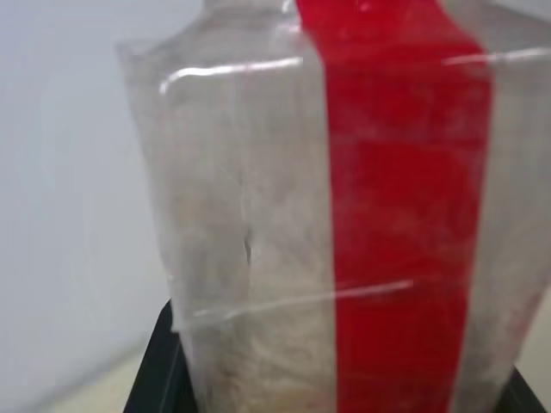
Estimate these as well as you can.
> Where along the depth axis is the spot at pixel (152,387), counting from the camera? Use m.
0.060
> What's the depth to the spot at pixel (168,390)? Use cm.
6.0
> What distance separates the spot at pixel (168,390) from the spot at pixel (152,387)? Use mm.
3
